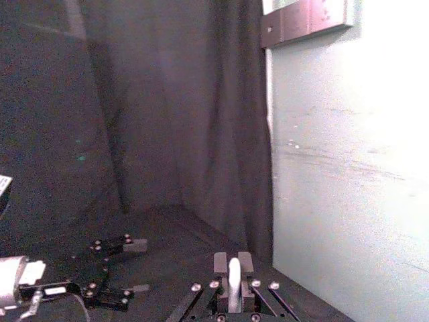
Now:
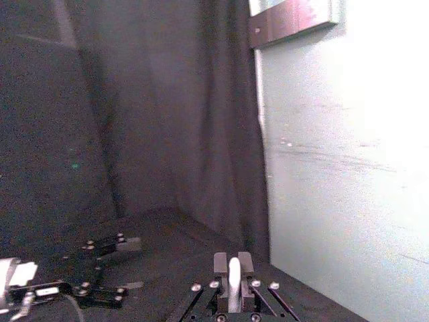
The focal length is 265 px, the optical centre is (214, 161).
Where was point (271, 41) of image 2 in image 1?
[283, 41]
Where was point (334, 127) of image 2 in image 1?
[344, 131]
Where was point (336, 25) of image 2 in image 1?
[351, 27]
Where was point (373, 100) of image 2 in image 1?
[384, 106]
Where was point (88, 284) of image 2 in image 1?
[95, 285]
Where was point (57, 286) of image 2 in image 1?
[65, 285]
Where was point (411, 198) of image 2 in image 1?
[419, 207]
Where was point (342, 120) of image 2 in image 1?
[352, 125]
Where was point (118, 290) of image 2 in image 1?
[125, 292]
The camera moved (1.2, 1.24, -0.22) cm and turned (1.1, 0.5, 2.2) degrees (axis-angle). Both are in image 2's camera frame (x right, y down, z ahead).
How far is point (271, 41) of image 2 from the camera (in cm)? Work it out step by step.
In image 1: (283, 41)
Lens distortion: small
With the camera's turn undone = (283, 41) rotated by (-1.1, -0.5, -2.2) degrees = (275, 45)
Shift in x = 275 - 271 = 4 px, too small to triangulate
Depth by eye ~ 72.9 cm
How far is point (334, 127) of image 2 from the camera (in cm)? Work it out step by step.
In image 1: (344, 131)
Lens distortion: small
With the camera's turn undone = (344, 131) rotated by (-1.1, -0.5, -2.2) degrees = (340, 131)
Shift in x = 340 - 334 = 6 px, too small to triangulate
Depth by eye ~ 66.8 cm
